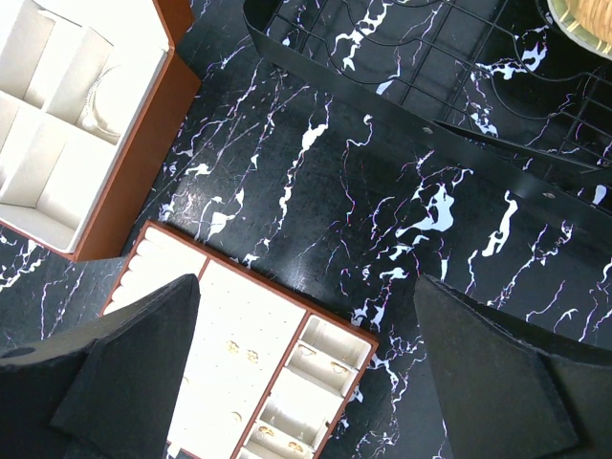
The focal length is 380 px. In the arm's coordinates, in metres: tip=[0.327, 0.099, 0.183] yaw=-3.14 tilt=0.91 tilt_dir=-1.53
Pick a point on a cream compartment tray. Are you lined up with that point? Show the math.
Cream compartment tray: pixel (274, 368)
Where the gripper would land if lowered vertically: (318, 265)
Error right in the image: about -0.035 m
Error up in the image: about -0.082 m
Image right, in the arm's axes = (cos(yaw), sin(yaw)) = (cos(-3.14), sin(-3.14)) = (-1.000, -0.002)
Image up, in the arm's axes = (-sin(yaw), cos(yaw)) = (0.002, -1.000)
Move = error right * image right + error up * image up = -0.035 * (-1.000, -0.002) + (-0.082) * (0.002, -1.000) = (0.035, 0.082) m
New position = tip + move = (0.327, 0.099) + (0.035, 0.082) = (0.362, 0.181) m
Length of the move = sqrt(0.035^2 + 0.082^2) = 0.089 m
Lined up (within 0.02 m)? 0.089 >= 0.02, so no
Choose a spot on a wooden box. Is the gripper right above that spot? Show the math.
Wooden box: pixel (77, 179)
Where the gripper would land if lowered vertically: (318, 265)
Error right in the image: about -0.211 m
Error up in the image: about 0.077 m
Image right, in the arm's axes = (cos(yaw), sin(yaw)) = (cos(-3.14), sin(-3.14)) = (-1.000, -0.002)
Image up, in the arm's axes = (-sin(yaw), cos(yaw)) = (0.002, -1.000)
Move = error right * image right + error up * image up = -0.211 * (-1.000, -0.002) + 0.077 * (0.002, -1.000) = (0.211, -0.077) m
New position = tip + move = (0.327, 0.099) + (0.211, -0.077) = (0.538, 0.022) m
Length of the move = sqrt(0.211^2 + (-0.077)^2) = 0.225 m
Lined up (within 0.02 m)? 0.225 >= 0.02, so no
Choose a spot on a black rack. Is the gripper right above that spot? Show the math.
Black rack: pixel (445, 69)
Where the gripper would land if lowered vertically: (318, 265)
Error right in the image: about 0.109 m
Error up in the image: about 0.165 m
Image right, in the arm's axes = (cos(yaw), sin(yaw)) = (cos(-3.14), sin(-3.14)) = (-1.000, -0.002)
Image up, in the arm's axes = (-sin(yaw), cos(yaw)) = (0.002, -1.000)
Move = error right * image right + error up * image up = 0.109 * (-1.000, -0.002) + 0.165 * (0.002, -1.000) = (-0.109, -0.165) m
New position = tip + move = (0.327, 0.099) + (-0.109, -0.165) = (0.218, -0.066) m
Length of the move = sqrt((-0.109)^2 + (-0.165)^2) = 0.198 m
Lined up (within 0.02 m)? 0.198 >= 0.02, so no
